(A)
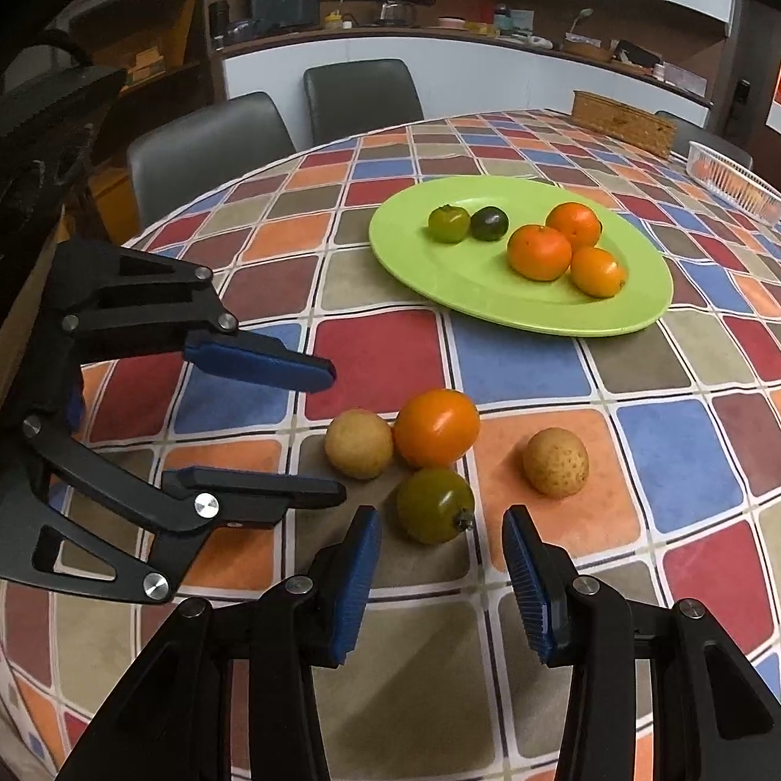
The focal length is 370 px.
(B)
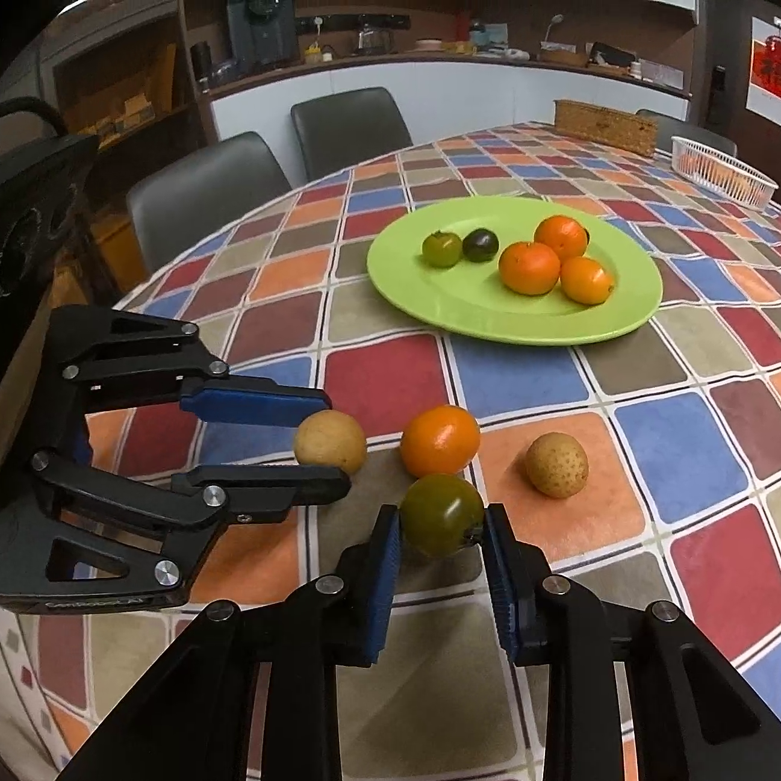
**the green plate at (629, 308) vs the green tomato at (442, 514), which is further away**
Looks like the green plate.

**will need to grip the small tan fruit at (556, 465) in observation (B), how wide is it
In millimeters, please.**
Maybe 27 millimeters.

